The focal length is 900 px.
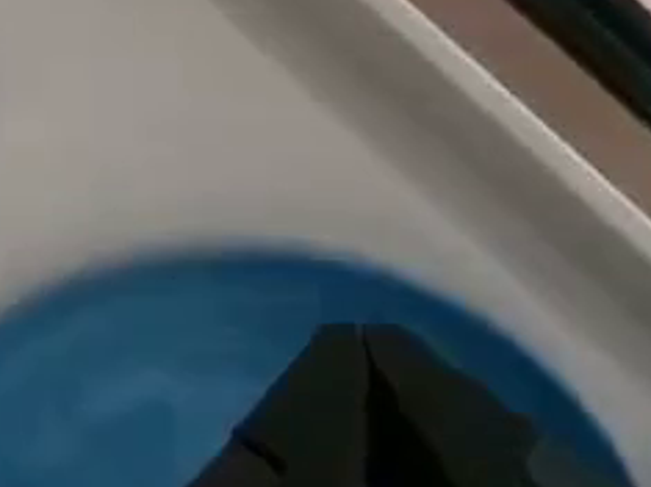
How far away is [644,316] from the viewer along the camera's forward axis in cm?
27.7

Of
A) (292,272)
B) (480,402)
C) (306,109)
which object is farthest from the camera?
(306,109)

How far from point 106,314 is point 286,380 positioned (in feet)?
0.565

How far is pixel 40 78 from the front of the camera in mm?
270

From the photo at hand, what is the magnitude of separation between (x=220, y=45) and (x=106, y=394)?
11.0 centimetres

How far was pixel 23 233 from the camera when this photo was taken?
0.273 m

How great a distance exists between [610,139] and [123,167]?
0.148 metres

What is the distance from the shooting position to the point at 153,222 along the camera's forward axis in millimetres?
274

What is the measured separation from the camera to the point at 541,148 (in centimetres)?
25.5

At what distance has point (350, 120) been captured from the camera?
0.899 ft

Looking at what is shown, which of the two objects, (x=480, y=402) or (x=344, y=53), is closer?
(x=480, y=402)

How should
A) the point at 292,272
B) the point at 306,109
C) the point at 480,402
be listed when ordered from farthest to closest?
the point at 306,109
the point at 292,272
the point at 480,402

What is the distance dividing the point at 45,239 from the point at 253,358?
74mm

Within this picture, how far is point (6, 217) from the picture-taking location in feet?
0.893

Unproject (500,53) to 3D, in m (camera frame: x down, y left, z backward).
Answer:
(-0.057, -0.052, -0.270)

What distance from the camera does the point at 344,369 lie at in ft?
0.295

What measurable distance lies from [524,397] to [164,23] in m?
0.153

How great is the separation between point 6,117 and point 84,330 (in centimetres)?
7.3

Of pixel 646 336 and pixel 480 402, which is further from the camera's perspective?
pixel 646 336

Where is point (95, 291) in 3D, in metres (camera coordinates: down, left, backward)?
(0.013, 0.063, -0.245)

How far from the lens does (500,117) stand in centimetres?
25.4

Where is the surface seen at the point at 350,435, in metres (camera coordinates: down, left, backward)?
(0.016, -0.002, -0.075)
